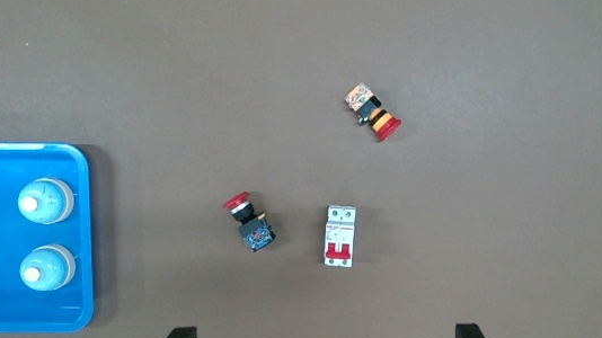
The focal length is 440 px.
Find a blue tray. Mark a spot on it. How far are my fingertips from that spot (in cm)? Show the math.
Where the fingertips would meet: pixel (326, 332), depth ≈ 16.4 cm
Blue tray: pixel (20, 308), depth ≈ 62.5 cm
Forward = object depth - fingertip depth = 62.5 - 16.4 = 46.1 cm
Right of the fingertips ≈ -47.3 cm
Down from the fingertips ≈ 13.4 cm
Straight-line distance = √(forward² + right² + down²) = √(46.1² + (-47.3)² + 13.4²) = 67.4 cm
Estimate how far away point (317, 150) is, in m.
0.61
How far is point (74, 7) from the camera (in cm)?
59.9
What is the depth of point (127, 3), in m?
0.60
